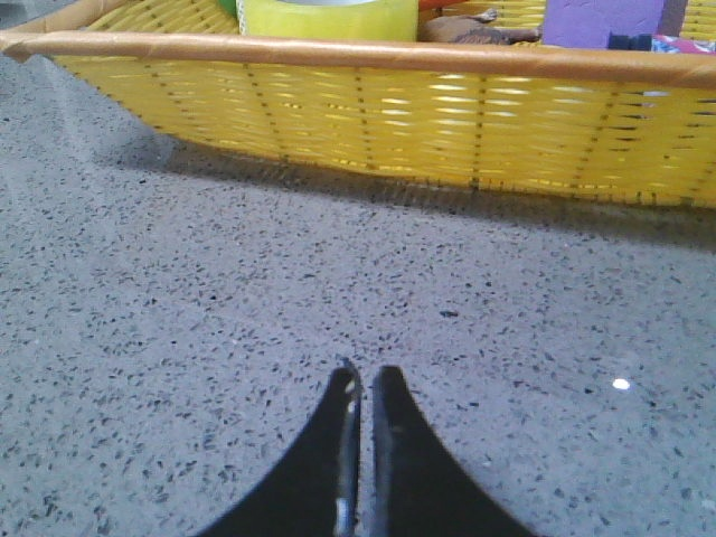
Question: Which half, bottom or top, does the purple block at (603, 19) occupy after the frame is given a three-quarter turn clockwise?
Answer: Top.

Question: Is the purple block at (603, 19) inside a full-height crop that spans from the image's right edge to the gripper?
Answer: Yes.

